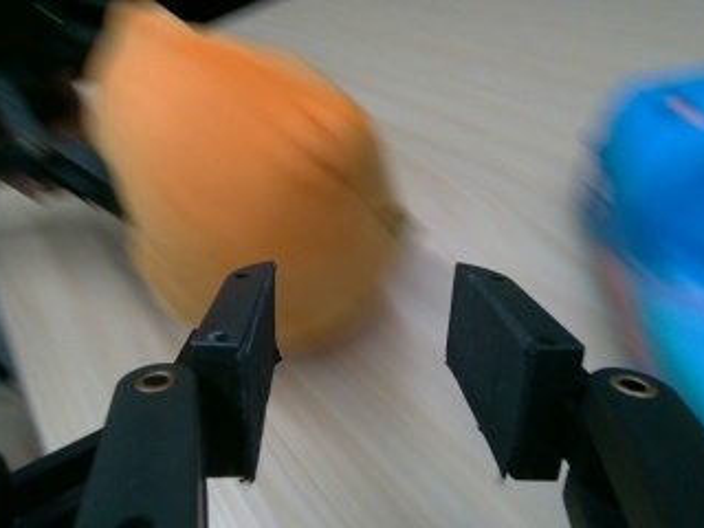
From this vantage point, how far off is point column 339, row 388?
Somewhere near 0.208 m.

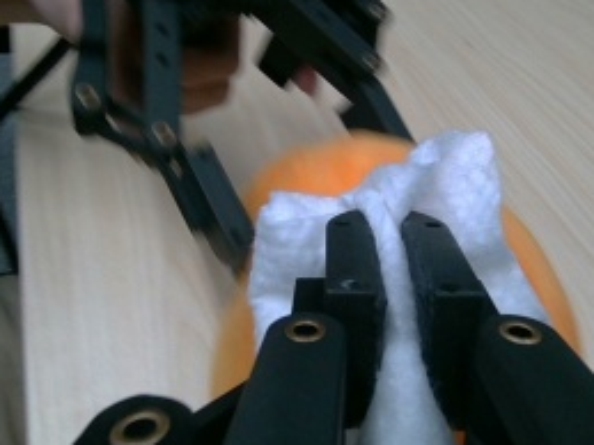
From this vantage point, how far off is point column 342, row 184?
Somewhere near 0.127 m.

